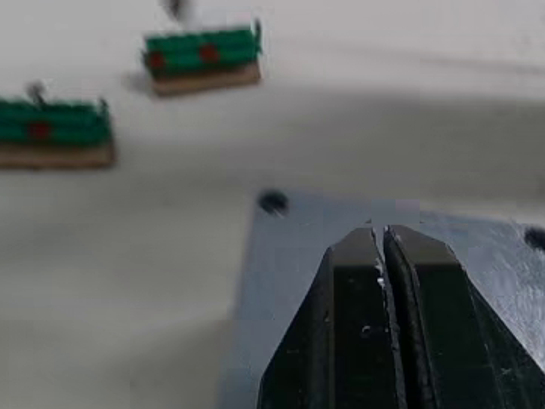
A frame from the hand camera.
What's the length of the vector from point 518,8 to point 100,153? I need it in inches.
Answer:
about 9.5 in
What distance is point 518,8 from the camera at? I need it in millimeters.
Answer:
about 319 mm
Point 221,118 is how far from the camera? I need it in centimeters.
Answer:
about 24.8 cm
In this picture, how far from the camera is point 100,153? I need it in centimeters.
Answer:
about 22.2 cm
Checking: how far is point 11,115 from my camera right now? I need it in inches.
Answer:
about 8.4 in
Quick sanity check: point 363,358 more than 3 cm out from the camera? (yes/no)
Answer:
yes
